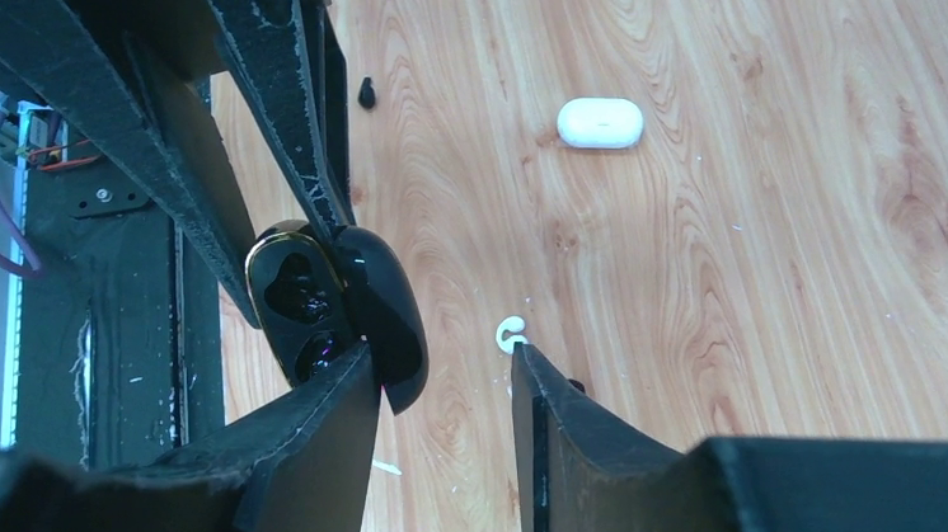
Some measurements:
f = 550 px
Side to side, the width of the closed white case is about 40 millimetres.
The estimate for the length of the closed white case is 69 millimetres.
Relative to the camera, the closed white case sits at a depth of 427 millimetres.
